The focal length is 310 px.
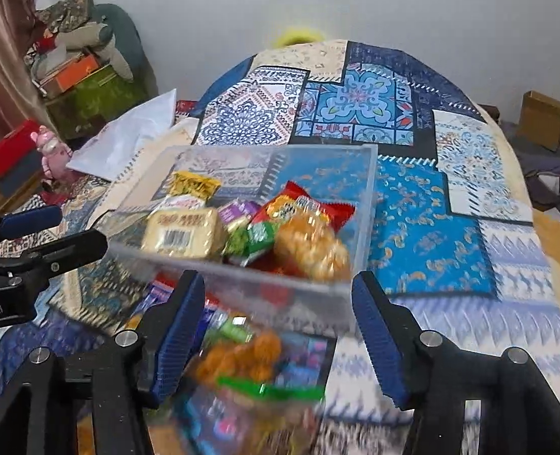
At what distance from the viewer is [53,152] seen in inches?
34.06

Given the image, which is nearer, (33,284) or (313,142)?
(33,284)

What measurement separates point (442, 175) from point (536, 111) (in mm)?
958

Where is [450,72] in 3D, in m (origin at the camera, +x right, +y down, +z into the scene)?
(0.750, -0.656, 1.092)

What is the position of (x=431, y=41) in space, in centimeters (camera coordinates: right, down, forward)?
(63.9, -75.9, 102.1)

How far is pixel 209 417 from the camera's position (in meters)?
0.20

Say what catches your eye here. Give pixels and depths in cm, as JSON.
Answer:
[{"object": "bed", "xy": [427, 220], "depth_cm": 30.7}]

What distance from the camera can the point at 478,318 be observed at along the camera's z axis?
0.21 m

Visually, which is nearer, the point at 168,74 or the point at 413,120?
the point at 413,120

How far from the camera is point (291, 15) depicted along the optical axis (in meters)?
1.12

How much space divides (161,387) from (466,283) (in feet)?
0.84

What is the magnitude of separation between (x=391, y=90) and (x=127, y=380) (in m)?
0.55

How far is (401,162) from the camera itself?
0.42m

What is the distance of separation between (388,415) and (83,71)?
1.73m

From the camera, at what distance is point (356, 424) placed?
184 millimetres

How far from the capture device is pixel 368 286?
103 mm

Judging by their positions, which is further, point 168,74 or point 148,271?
point 168,74

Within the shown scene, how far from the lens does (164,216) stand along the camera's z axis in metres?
0.29
